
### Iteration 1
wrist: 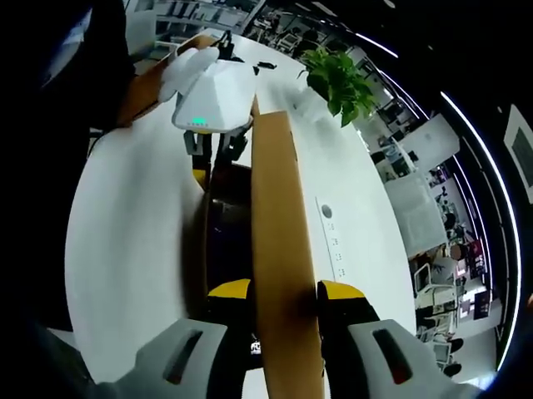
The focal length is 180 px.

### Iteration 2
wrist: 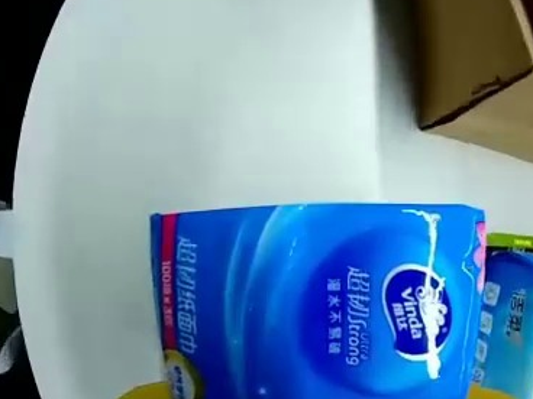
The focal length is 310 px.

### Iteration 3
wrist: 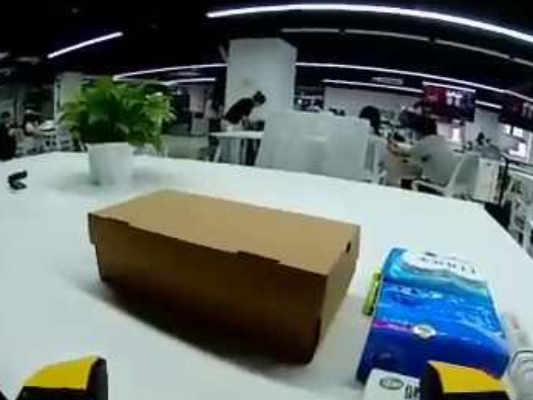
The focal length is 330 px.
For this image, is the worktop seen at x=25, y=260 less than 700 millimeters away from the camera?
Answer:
Yes
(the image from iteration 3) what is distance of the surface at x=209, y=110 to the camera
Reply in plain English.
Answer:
Around 5671 millimeters.
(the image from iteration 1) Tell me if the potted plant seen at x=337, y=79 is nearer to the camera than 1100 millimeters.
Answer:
Yes
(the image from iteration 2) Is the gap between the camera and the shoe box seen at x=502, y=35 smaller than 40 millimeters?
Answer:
No
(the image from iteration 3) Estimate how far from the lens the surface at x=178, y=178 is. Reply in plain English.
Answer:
Estimated at 1042 millimeters.
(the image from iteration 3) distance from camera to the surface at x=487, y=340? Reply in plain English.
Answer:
It's 213 millimeters away.
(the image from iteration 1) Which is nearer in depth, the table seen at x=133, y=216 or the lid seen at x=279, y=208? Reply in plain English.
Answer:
The lid is closer.
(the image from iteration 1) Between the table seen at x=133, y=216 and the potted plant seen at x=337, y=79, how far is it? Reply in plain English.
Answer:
The distance is about 695 millimeters.
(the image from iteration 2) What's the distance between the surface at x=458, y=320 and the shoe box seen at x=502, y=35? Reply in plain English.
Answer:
approx 116 millimeters
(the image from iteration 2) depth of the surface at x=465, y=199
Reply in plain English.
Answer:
It's about 156 millimeters away.
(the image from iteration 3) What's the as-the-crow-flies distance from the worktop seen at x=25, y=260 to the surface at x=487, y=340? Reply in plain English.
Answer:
It's about 608 millimeters.
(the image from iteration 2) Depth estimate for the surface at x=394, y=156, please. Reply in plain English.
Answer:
About 157 millimeters.
